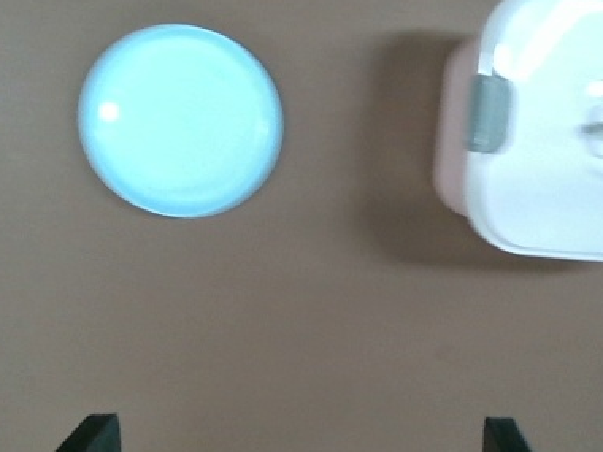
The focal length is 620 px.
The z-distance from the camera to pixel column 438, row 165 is 66.1 centimetres.
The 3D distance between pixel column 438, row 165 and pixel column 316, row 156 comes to 13.3 centimetres.
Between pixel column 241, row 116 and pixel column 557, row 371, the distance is 49.1 centimetres.
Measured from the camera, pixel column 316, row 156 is 65.4 centimetres away.
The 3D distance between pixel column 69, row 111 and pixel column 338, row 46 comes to 27.7 centimetres.
